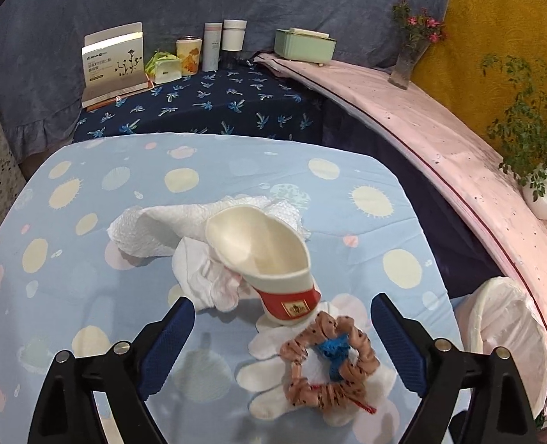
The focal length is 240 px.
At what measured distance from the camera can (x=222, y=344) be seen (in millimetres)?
173

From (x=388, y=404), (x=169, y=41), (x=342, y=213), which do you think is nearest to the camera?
(x=388, y=404)

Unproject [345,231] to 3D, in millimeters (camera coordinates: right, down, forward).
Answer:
(83, 10, 269)

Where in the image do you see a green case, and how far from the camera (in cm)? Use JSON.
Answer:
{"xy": [305, 44], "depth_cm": 64.3}

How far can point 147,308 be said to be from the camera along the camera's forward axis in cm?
18.1

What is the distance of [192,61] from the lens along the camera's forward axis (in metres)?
0.64

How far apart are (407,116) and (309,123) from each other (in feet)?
1.01

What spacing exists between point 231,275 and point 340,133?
0.68 m

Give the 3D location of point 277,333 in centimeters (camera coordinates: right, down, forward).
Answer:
(0.3, 8.8, 17.5)

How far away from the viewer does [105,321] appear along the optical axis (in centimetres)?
16.3

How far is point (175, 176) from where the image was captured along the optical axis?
0.944 ft

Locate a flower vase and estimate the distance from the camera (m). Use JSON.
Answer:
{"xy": [407, 66], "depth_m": 0.762}

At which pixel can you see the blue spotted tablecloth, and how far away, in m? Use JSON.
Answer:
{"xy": [85, 272], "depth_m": 0.187}

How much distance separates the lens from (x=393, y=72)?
809mm

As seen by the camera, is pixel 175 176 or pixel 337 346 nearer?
pixel 337 346

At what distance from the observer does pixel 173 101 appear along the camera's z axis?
0.52 m

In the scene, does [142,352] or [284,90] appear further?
[284,90]

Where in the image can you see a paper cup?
(268, 261)

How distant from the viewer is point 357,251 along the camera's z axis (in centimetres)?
25.3

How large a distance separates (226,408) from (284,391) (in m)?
0.05

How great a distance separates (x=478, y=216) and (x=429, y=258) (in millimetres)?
170

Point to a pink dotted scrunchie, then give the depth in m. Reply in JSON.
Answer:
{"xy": [331, 366], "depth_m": 0.153}

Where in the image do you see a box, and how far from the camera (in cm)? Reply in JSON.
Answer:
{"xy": [114, 66], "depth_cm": 51.9}
